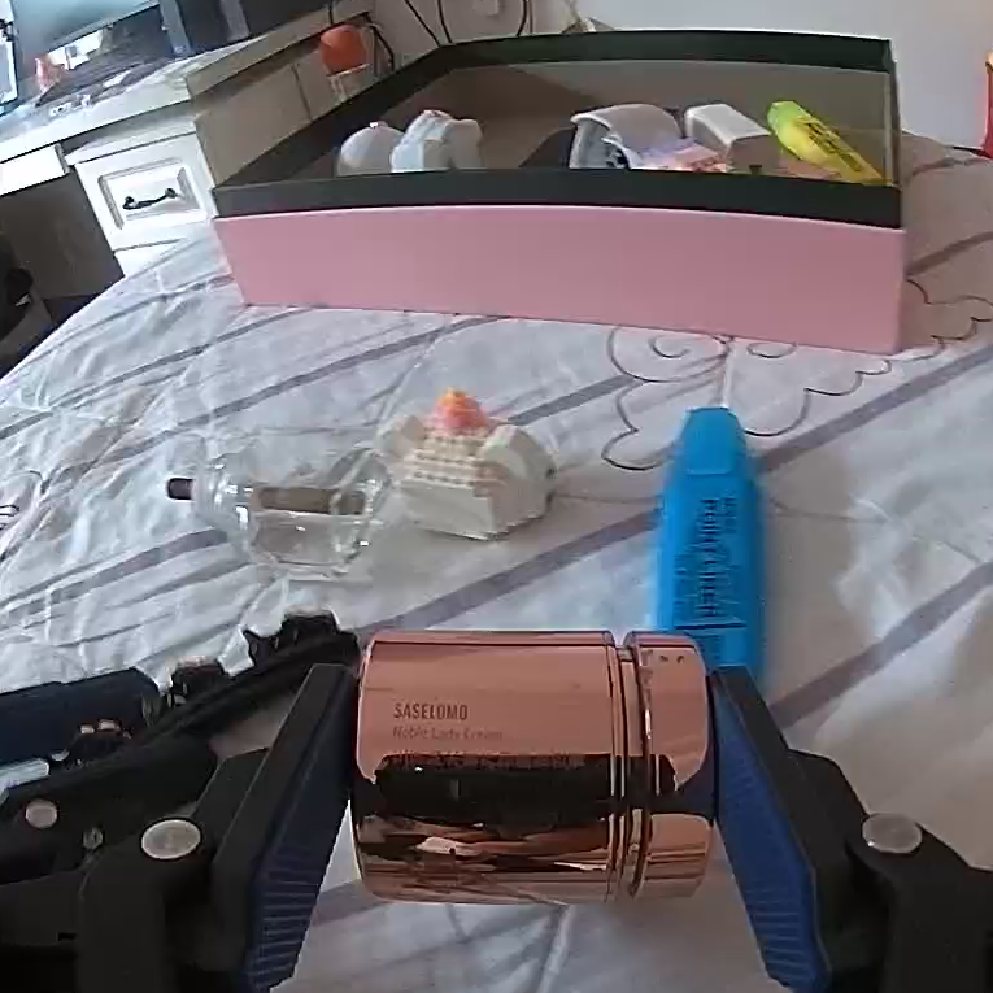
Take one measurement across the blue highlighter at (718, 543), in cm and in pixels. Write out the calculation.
Physical size ≈ 2.6 cm
Edges: (654, 543), (765, 543)
Apparent size = 765 − 654 = 111 px
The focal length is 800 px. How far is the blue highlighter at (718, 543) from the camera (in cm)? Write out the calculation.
Distance = focal length × physical size ÷ apparent size = 800 × 2.6 ÷ 111 = 18.7 cm
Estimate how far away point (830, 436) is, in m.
0.219
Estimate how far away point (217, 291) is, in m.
0.372
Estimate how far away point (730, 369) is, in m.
0.253
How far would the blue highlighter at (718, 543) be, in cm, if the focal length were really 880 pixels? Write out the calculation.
Distance = focal length × physical size ÷ apparent size = 880 × 2.6 ÷ 111 = 20.6 cm
